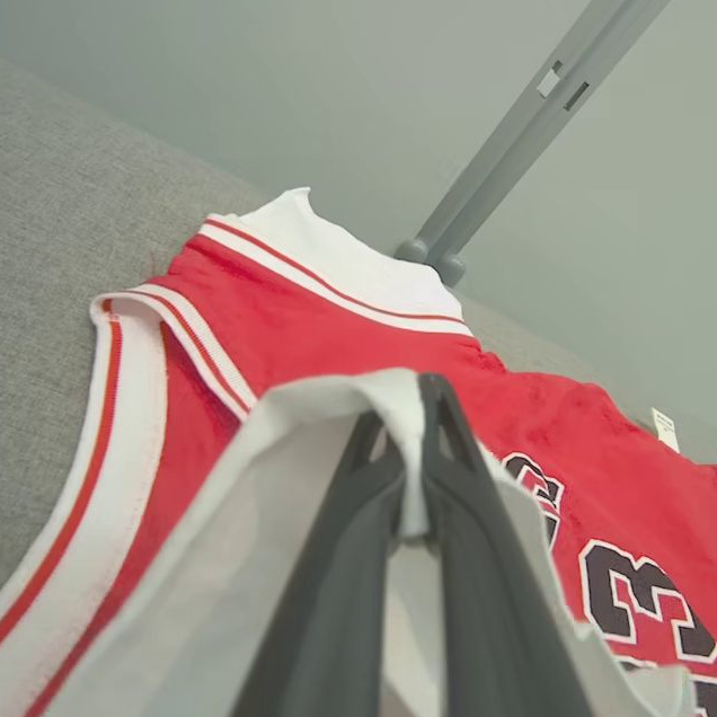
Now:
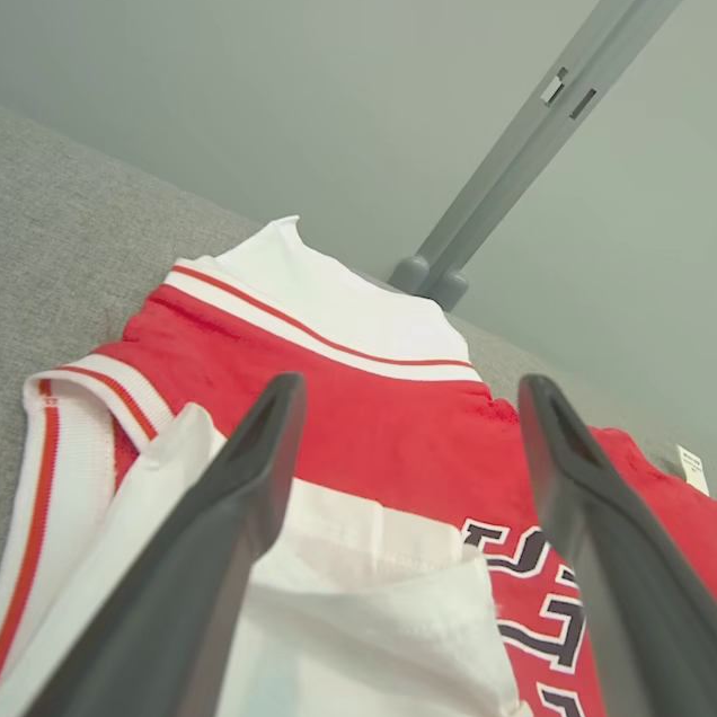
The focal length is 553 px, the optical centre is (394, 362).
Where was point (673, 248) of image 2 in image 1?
[661, 237]
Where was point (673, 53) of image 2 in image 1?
[662, 49]
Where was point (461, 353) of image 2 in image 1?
[455, 312]
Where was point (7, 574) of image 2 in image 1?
[84, 444]
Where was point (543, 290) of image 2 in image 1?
[537, 274]
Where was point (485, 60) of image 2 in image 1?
[485, 52]
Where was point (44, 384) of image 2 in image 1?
[107, 304]
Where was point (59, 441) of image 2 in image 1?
[121, 348]
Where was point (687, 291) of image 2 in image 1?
[674, 279]
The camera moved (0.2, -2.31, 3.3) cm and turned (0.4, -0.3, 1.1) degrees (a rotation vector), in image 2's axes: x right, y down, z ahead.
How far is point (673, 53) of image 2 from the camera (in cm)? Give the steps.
Match in image 1: (662, 49)
Lens distortion: small
Without the rotation = (662, 49) rotated by (-0.4, 0.3, -1.1) degrees = (658, 48)
Parallax in x = 658 - 673 = -15 px
Pixels from centre = 658 - 394 = 264 px
Depth = (focal length * move right - pixels from centre * move ahead) / parallax = (553 * 0.2 - 264 * 3.3) / (-15) = (110.6 - 871.2) / (-15) = -760.6 / (-15) = 50.7 cm
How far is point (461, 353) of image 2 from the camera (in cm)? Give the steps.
Match in image 1: (455, 312)
Lens distortion: small
Without the rotation = (455, 312) rotated by (-0.4, 0.3, -1.1) degrees = (457, 315)
Parallax in y = 315 - 353 = -38 px
Pixels from centre = 315 - 362 = -47 px
Depth = (focal length * move down - pixels from centre * move ahead) / parallax = (553 * (-2.31) - (-47) * 3.3) / (-38) = (-1277.43 - (-155.1)) / (-38) = -1122.33 / (-38) = 29.5 cm
